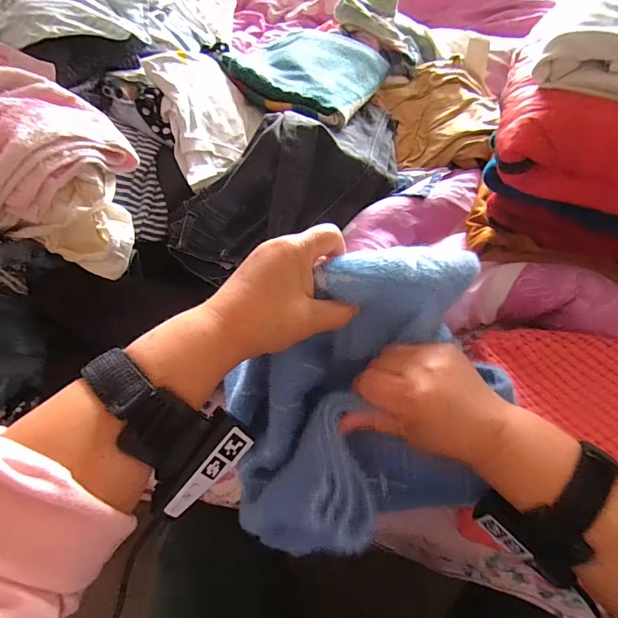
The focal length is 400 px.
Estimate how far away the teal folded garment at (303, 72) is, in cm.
65.7
